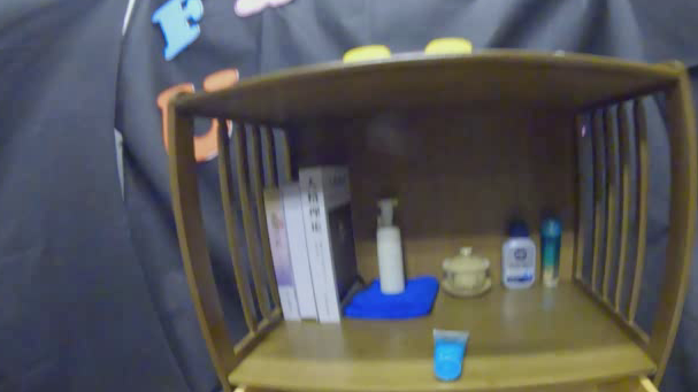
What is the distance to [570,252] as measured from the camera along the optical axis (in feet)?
1.94

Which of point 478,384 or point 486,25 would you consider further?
point 486,25

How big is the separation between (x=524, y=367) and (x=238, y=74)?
1.13 metres

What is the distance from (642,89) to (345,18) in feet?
2.87

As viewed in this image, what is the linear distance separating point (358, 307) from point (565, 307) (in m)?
0.34

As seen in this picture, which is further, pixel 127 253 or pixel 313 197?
pixel 127 253

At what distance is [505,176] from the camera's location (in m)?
0.61

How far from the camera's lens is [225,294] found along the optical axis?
109.2cm

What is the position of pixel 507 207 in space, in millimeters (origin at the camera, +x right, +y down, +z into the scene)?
(280, 17, 619)

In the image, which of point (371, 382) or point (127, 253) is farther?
point (127, 253)

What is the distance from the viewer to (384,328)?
0.51 metres

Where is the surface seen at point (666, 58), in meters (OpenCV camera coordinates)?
(0.785, -0.493, 0.640)

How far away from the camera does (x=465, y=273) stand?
58.8 centimetres

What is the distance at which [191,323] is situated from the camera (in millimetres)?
1180

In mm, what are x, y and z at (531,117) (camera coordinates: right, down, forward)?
(312, -173, 590)

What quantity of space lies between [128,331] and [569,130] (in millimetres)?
1455

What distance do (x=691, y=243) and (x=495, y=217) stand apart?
0.39 m

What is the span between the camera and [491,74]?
34.4 cm

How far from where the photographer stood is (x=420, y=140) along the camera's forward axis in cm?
64.9

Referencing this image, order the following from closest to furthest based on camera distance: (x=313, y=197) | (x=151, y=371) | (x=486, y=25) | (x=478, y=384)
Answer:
(x=478, y=384)
(x=313, y=197)
(x=486, y=25)
(x=151, y=371)

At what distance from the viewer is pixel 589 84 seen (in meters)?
0.34

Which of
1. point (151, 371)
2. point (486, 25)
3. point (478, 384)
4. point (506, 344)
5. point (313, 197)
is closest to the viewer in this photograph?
point (478, 384)

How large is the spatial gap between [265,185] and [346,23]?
688mm
